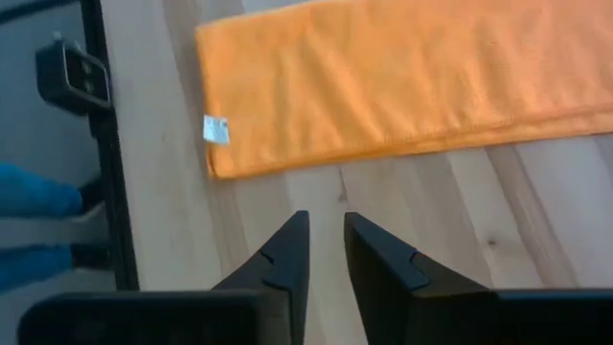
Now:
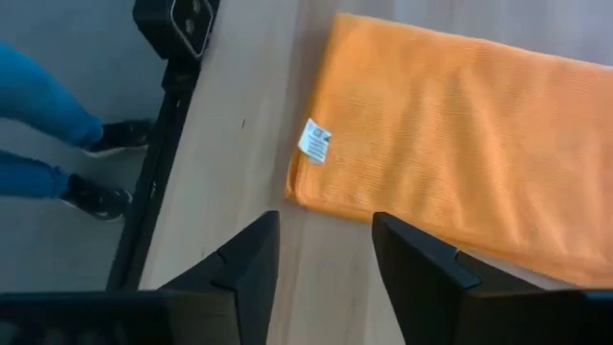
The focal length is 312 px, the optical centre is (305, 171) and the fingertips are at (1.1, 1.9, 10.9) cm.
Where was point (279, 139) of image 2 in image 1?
[194, 138]
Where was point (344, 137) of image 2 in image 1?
[237, 117]
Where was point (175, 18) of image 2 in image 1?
[72, 84]
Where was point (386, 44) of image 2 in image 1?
[241, 35]
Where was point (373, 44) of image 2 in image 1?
[231, 40]
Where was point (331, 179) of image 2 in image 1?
[239, 152]
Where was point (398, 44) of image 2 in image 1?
[250, 31]
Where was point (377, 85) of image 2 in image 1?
[247, 69]
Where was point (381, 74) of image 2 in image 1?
[247, 59]
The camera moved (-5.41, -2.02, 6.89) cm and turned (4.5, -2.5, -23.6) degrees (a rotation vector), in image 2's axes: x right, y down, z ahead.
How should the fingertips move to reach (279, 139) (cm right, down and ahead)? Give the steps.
In image 1: (194, 138)
Lens distortion: small
Corrected for the turn = (194, 138) rotated by (-4.5, 2.5, 23.6) degrees = (227, 124)
Parallax in x = 227 - 279 = -52 px
Pixels from centre = 227 - 305 = -78 px
Depth = (focal length * move right - pixels from centre * move ahead) / parallax = (312 * (-5.41) - (-78) * 6.89) / (-52) = (-1687.92 - (-537.42)) / (-52) = -1150.5 / (-52) = 22.1 cm
Right of the camera = (x - centre x) * depth / focal length = (279 - 305) * 22.1 / 312 = -1.8 cm
Down from the camera = (y - centre y) * depth / focal length = (139 - 171) * 22.1 / 312 = -2.3 cm
From the fingertips = (right, down, depth) - fingertips = (-1.8, -2.3, 22.1) - (1.1, 1.9, 10.9) = (-2.9, -4.2, 11.2) cm
Between the fingers? no
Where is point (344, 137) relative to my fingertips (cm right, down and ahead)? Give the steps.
In image 1: (237, 117)
Lens distortion: small
Corrected for the turn = (237, 117) rotated by (-4.5, 2.5, 23.6) degrees = (273, 122)
Parallax in x = 273 - 344 = -71 px
Pixels from centre = 273 - 305 = -32 px
Depth = (focal length * move right - pixels from centre * move ahead) / parallax = (312 * (-5.41) - (-32) * 6.89) / (-71) = (-1687.92 - (-220.48)) / (-71) = -1467.44 / (-71) = 20.7 cm
Right of the camera = (x - centre x) * depth / focal length = (344 - 305) * 20.7 / 312 = 2.6 cm
Down from the camera = (y - centre y) * depth / focal length = (137 - 171) * 20.7 / 312 = -2.3 cm
From the fingertips = (right, down, depth) - fingertips = (2.6, -2.3, 20.7) - (1.1, 1.9, 10.9) = (1.5, -4.2, 9.8) cm
Between the fingers? no
